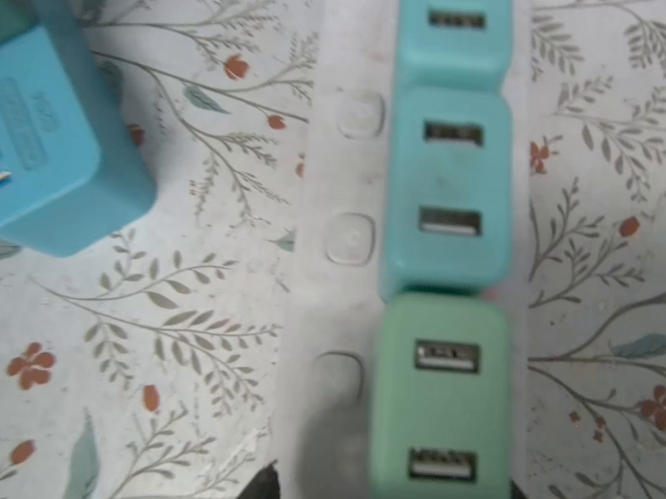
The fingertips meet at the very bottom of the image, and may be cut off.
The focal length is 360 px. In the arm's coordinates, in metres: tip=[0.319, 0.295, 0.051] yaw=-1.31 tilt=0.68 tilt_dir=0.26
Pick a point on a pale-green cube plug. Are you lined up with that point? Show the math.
Pale-green cube plug: at (438, 408)
Going straight down, the gripper lands at: (378, 488)
Error right in the picture ≈ 0.010 m
Error up in the picture ≈ 0.022 m
Picture right, in the arm's axes = (cos(yaw), sin(yaw)) = (cos(-1.31), sin(-1.31)) = (0.258, -0.966)
Picture up, in the arm's axes = (-sin(yaw), cos(yaw)) = (0.966, 0.258)
Move = error right × picture right + error up × picture up = 0.010 × (0.258, -0.966) + 0.022 × (0.966, 0.258) = (0.024, -0.004) m
Goal = tip + move = (0.319, 0.295) + (0.024, -0.004) = (0.343, 0.291) m
Distance to move = √(0.024² + (-0.004)²) = 0.024 m
Lined up (within 0.02 m)? 0.024 ≥ 0.02, so no
